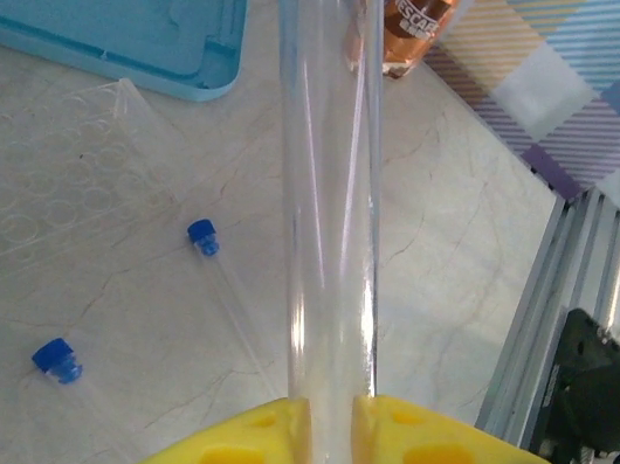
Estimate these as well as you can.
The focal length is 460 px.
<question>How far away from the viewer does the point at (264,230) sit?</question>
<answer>about 320 mm</answer>
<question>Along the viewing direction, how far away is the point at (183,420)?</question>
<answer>about 241 mm</answer>
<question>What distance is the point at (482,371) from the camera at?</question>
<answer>about 346 mm</answer>
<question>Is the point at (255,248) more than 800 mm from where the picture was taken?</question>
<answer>no</answer>
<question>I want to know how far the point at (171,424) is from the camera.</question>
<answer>about 238 mm</answer>
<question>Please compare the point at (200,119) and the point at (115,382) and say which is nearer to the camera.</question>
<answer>the point at (115,382)</answer>
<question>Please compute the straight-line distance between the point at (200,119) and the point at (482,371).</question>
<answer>about 285 mm</answer>
